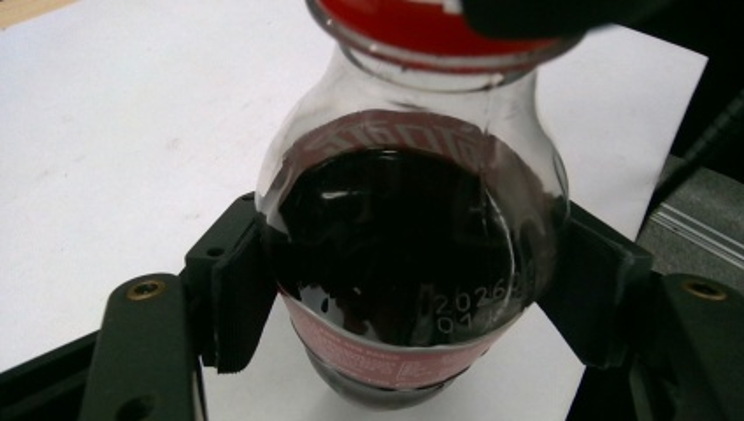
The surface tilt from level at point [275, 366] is 0°.
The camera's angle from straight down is 35°.
